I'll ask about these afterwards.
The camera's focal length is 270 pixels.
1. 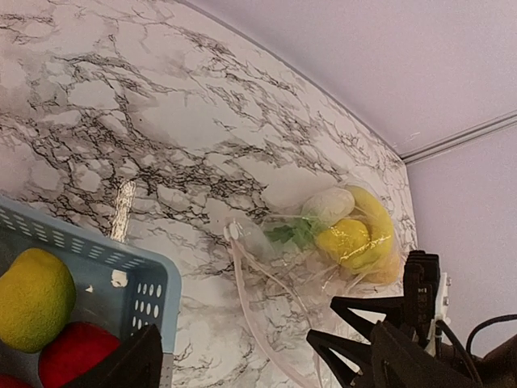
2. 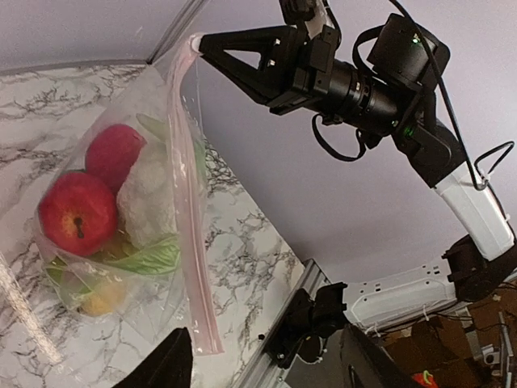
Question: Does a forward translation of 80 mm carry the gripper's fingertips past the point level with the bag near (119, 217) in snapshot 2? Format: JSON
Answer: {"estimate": false}

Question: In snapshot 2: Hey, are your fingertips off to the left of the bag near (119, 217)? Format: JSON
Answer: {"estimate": false}

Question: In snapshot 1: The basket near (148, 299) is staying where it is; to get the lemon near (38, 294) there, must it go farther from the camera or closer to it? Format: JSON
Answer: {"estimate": "farther"}

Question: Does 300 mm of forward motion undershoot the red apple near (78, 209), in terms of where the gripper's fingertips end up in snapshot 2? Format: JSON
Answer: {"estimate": false}

